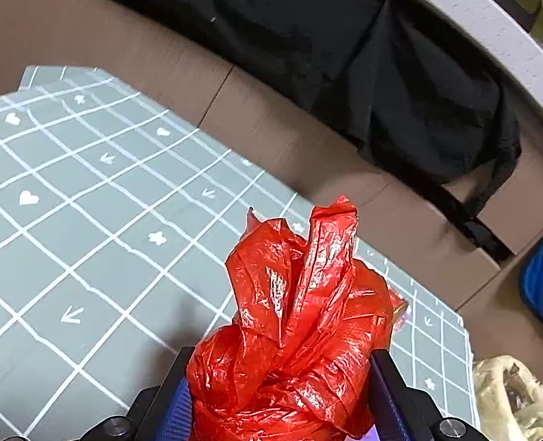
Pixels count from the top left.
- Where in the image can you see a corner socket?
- I can't tell, because I don't see any corner socket.
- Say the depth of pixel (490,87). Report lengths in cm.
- 34.2 cm from the camera.
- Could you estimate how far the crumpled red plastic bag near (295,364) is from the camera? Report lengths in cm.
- Depth: 9.7 cm.
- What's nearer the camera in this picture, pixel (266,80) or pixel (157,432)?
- Pixel (157,432), I think.
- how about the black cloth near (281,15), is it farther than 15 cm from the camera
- yep
